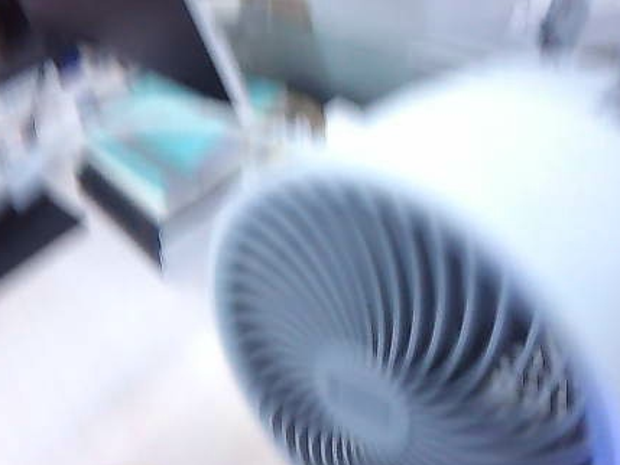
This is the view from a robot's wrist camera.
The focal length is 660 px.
How far is the spot at pixel x=529, y=435 located from the spot at pixel x=347, y=324?
[A] 0.8 cm
[B] 1.7 cm
[C] 7.1 cm
[D] 3.5 cm
C
Who's closer to the camera, the spot at pixel x=529, y=435 or the spot at pixel x=311, y=249?
[A] the spot at pixel x=529, y=435
[B] the spot at pixel x=311, y=249
A
How far is the spot at pixel x=311, y=249 from the spot at pixel x=182, y=381?
[A] 42.1 cm
[B] 22.3 cm
A
Which one is less deep in the scene, the spot at pixel x=81, y=412 or the spot at pixel x=347, y=324?
[A] the spot at pixel x=81, y=412
[B] the spot at pixel x=347, y=324
B
Is the spot at pixel x=548, y=220 nearer the camera than the spot at pixel x=106, y=273 is?
[A] No
[B] Yes
B
Give the depth of the spot at pixel x=182, y=381 relative to the camera.
[A] 61.9 cm
[B] 14.7 cm
[C] 30.2 cm
[D] 126.9 cm
A
I'm wondering how far the spot at pixel x=548, y=220 is from the spot at pixel x=81, y=412.
[A] 55.7 cm
[B] 32.1 cm
[C] 167.3 cm
[D] 96.5 cm
A
